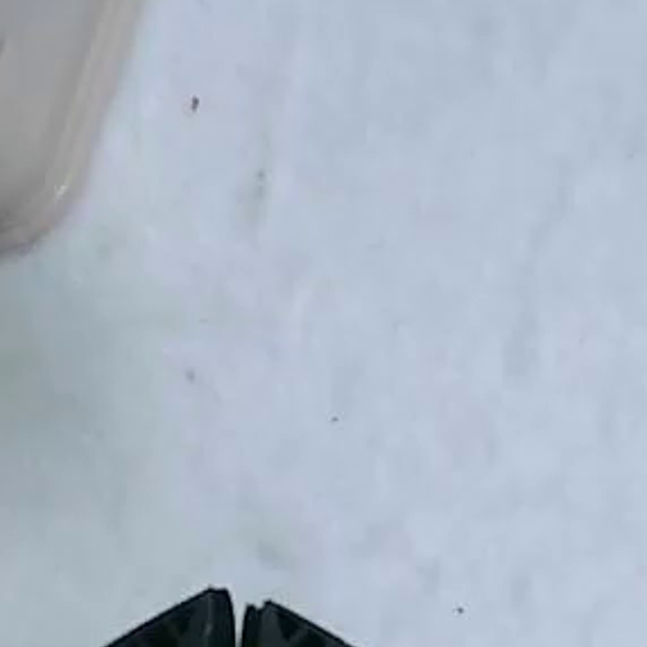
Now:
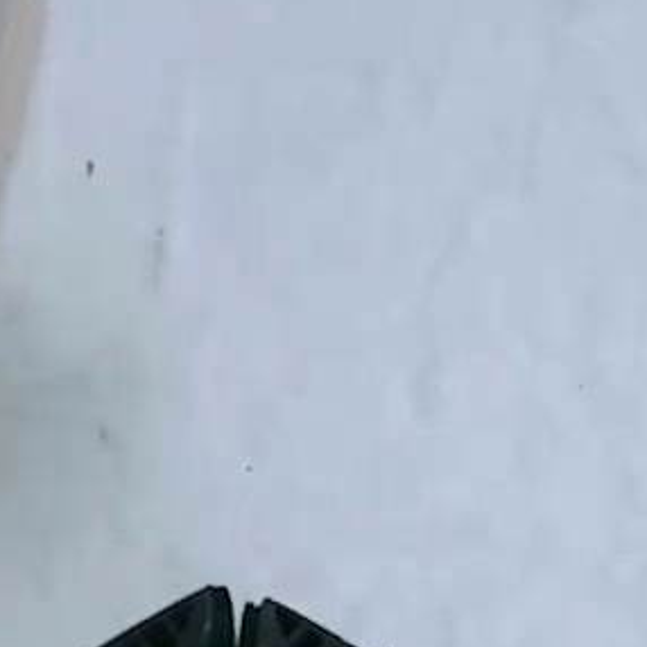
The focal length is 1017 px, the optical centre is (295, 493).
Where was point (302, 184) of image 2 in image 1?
[407, 136]
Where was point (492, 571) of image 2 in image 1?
[566, 537]
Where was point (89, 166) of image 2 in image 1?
[194, 102]
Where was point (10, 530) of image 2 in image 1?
[89, 466]
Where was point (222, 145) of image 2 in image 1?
[330, 92]
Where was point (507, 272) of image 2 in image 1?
[607, 238]
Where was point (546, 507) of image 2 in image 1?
[626, 477]
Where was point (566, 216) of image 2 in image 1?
out of view
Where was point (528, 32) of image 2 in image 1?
out of view
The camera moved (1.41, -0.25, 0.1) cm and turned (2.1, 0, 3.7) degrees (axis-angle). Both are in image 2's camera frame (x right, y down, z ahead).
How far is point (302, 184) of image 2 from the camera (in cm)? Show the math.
Match in image 1: (407, 136)
Lens distortion: small
Without the rotation = (407, 136) rotated by (-2.1, 0, -3.7) degrees = (384, 171)
Shift in x = 384 - 302 = 82 px
Pixels from centre = 384 - 295 = 89 px
Depth = (focal length * move right - pixels from centre * move ahead) / shift = (1017 * 1.41 - 89 * 0.1) / 82 = (1433.97 - 8.9) / 82 = 1425.07 / 82 = 17.4 cm
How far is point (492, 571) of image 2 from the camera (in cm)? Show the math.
Match in image 1: (566, 537)
Lens distortion: small
Without the rotation = (566, 537) rotated by (-2.1, 0, -3.7) degrees = (570, 557)
Shift in x = 570 - 492 = 78 px
Pixels from centre = 570 - 295 = 275 px
Depth = (focal length * move right - pixels from centre * move ahead) / shift = (1017 * 1.41 - 275 * 0.1) / 78 = (1433.97 - 27.5) / 78 = 1406.47 / 78 = 18.0 cm
